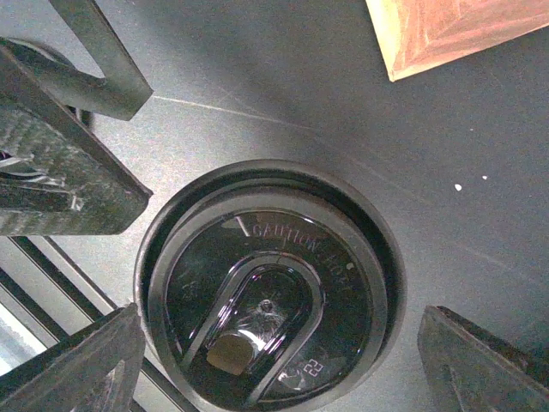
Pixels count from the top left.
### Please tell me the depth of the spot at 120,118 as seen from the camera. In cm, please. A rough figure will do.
13 cm, roughly.

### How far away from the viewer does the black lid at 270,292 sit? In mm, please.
It's about 101 mm away.

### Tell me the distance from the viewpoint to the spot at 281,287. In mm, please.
Somewhere near 101 mm.

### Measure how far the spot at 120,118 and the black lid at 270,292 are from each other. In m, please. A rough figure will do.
0.09 m

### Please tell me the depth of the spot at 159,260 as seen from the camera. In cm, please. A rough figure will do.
Looks like 10 cm.

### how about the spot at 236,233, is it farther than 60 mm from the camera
yes

